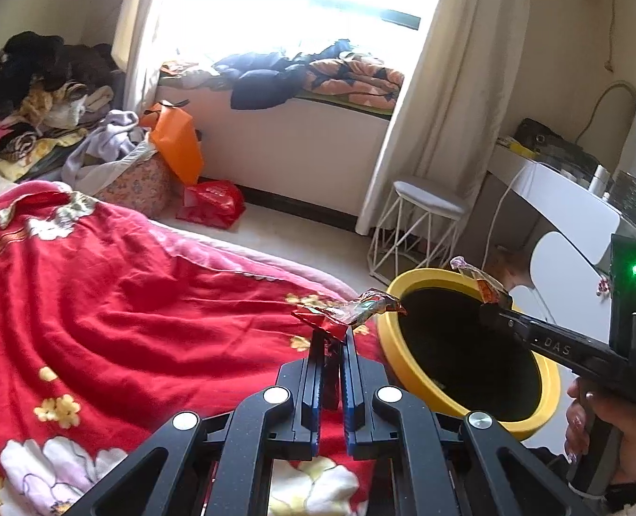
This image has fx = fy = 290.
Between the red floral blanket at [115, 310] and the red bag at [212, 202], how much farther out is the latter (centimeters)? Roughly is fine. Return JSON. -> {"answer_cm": 112}
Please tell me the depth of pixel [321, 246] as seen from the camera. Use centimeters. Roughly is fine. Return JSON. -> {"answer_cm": 143}
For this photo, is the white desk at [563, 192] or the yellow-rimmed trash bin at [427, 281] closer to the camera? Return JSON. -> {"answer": "yellow-rimmed trash bin"}
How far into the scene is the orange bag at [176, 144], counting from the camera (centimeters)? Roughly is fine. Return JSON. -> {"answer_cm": 123}
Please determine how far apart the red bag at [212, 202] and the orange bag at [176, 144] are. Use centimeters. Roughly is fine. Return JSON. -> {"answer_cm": 35}
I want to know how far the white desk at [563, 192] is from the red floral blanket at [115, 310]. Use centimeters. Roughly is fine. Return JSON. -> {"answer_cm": 100}
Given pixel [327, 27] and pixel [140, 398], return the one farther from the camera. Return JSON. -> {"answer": "pixel [327, 27]"}
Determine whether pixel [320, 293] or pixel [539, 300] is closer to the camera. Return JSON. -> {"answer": "pixel [320, 293]"}
